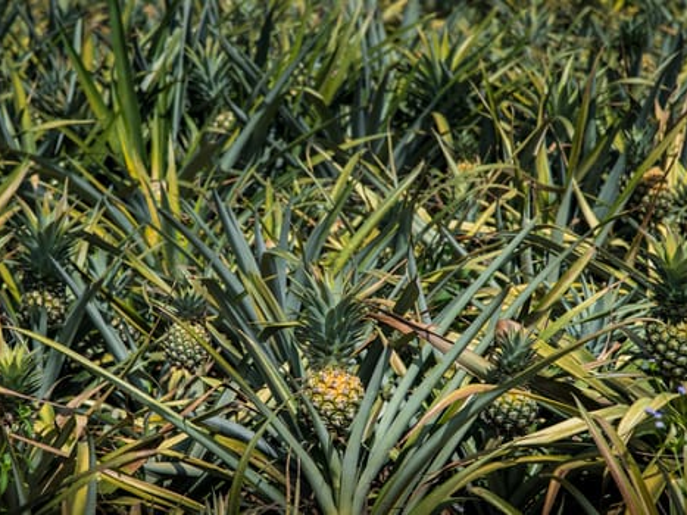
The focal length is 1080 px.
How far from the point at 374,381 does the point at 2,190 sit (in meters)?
1.45

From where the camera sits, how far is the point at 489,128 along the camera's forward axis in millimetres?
3832

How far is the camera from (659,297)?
7.80 feet

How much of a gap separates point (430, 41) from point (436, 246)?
1.38m

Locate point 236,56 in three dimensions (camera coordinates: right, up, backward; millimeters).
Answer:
(-392, 732, -3947)

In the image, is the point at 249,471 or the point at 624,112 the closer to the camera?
the point at 249,471

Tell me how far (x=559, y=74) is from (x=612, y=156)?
0.74 m

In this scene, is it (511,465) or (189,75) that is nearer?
(511,465)

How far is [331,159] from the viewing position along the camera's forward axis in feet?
12.4

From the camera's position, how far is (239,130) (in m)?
3.81

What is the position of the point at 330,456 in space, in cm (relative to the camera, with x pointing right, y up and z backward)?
(-3, -41, -220)

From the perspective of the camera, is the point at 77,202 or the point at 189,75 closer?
the point at 77,202

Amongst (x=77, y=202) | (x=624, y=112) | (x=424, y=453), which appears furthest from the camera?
(x=624, y=112)

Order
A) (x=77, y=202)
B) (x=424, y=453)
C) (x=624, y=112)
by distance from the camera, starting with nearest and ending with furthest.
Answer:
(x=424, y=453) < (x=77, y=202) < (x=624, y=112)

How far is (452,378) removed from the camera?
7.74 ft

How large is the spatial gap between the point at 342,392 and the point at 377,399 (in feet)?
0.54

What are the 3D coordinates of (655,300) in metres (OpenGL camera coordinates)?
(0.75, -0.10, -2.63)

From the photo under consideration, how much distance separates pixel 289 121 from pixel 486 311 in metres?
1.76

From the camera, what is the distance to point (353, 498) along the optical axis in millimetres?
2208

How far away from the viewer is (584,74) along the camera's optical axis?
460 centimetres

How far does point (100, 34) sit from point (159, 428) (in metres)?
2.86

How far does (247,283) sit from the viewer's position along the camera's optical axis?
245 centimetres

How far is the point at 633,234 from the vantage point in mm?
3571
